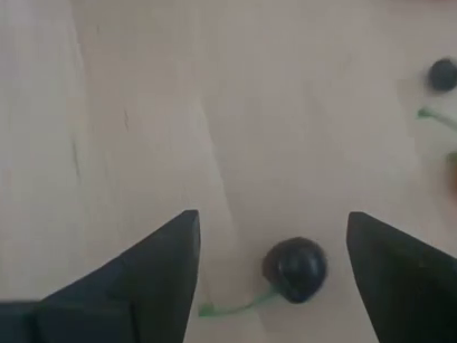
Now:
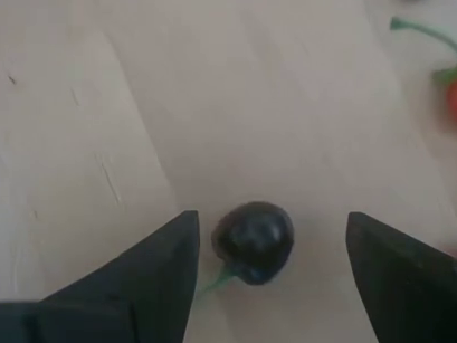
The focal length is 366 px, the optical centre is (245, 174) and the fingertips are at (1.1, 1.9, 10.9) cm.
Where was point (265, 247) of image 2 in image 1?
[304, 273]
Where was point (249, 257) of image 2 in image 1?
[291, 281]
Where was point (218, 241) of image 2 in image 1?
[268, 268]
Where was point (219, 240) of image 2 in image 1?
[269, 267]
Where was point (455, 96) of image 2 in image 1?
out of view
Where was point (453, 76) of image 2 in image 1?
out of view
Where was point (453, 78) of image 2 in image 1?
out of view
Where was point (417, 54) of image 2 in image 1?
[436, 139]
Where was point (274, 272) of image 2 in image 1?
[310, 294]
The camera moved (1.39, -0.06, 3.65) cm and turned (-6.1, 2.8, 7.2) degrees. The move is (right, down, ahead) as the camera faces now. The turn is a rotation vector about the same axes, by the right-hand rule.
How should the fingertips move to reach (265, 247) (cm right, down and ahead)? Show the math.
In image 1: (304, 273)
Lens distortion: small
Corrected for the turn = (304, 273) rotated by (6.1, -2.8, -7.2) degrees = (294, 225)
Disparity in x = 294 − 265 = 29 px
Pixels from centre = 294 − 245 = 49 px
Depth = (focal length × move right − pixels from centre × move ahead) / disparity = (366 × 1.39 − 49 × 3.65) / 29 = (508.74 − 178.85) / 29 = 329.89 / 29 = 11.4 cm
Right of the camera = (x − centre x) × depth / focal length = (265 − 245) × 11.4 / 366 = 0.6 cm
Down from the camera = (y − centre y) × depth / focal length = (247 − 174) × 11.4 / 366 = 2.3 cm
From the fingertips = (right, down, depth) − fingertips = (0.6, 2.3, 11.4) − (1.1, 1.9, 10.9) = (-0.5, 0.4, 0.5) cm
If I closed now, would that point be between the fingertips? yes
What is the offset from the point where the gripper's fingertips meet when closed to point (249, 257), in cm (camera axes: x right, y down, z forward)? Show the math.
In image 1: (291, 281)
Lens distortion: small
Corrected for the turn = (291, 281) rotated by (6.1, -2.8, -7.2) degrees = (282, 234)
Disparity in x = 282 − 249 = 33 px
Pixels from centre = 282 − 245 = 37 px
Depth = (focal length × move right − pixels from centre × move ahead) / disparity = (366 × 1.39 − 37 × 3.65) / 33 = (508.74 − 135.05) / 33 = 373.69 / 33 = 11.3 cm
Right of the camera = (x − centre x) × depth / focal length = (249 − 245) × 11.3 / 366 = 0.1 cm
Down from the camera = (y − centre y) × depth / focal length = (257 − 174) × 11.3 / 366 = 2.6 cm
From the fingertips = (right, down, depth) − fingertips = (0.1, 2.6, 11.3) − (1.1, 1.9, 10.9) = (-1.0, 0.7, 0.4) cm
If I closed now, would that point be between the fingertips? yes
